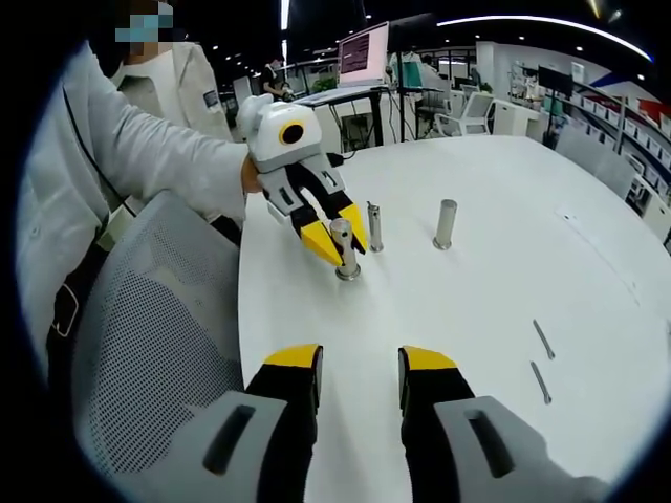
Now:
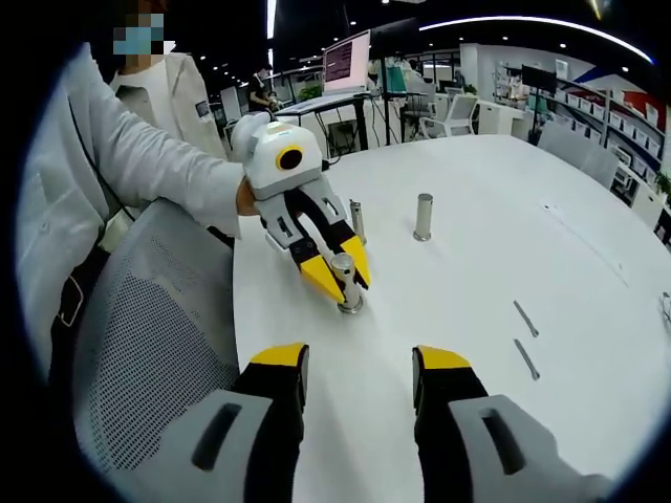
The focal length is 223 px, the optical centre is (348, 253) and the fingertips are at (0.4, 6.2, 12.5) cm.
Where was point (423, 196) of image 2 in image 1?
[446, 202]
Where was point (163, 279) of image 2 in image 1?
[166, 273]
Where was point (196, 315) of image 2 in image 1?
[200, 312]
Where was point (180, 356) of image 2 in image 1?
[182, 355]
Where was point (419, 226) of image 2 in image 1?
[440, 234]
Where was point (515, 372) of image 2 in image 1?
[527, 395]
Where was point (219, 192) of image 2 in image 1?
[224, 171]
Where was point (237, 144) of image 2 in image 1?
[242, 121]
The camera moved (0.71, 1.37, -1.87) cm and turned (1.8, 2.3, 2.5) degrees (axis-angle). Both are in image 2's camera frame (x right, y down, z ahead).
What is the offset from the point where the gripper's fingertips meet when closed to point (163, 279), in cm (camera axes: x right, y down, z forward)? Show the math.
Match in image 1: (166, 273)
Lens distortion: too large to triangulate
Depth ≈ 20.5 cm
Right of the camera ≈ -23.3 cm
Down from the camera ≈ 3.2 cm
Offset = (right, down, depth) - fingertips = (-23.3, 3.2, 20.5) - (0.4, 6.2, 12.5) = (-23.7, -3.0, 8.0) cm
Would closing now pinch that exact spot? no
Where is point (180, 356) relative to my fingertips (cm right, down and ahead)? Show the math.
Match in image 1: (182, 355)
Lens distortion: too large to triangulate
Depth ≈ 17.1 cm
Right of the camera ≈ -18.3 cm
Down from the camera ≈ 11.3 cm
Offset = (right, down, depth) - fingertips = (-18.3, 11.3, 17.1) - (0.4, 6.2, 12.5) = (-18.7, 5.1, 4.6) cm
Would closing now pinch that exact spot? no
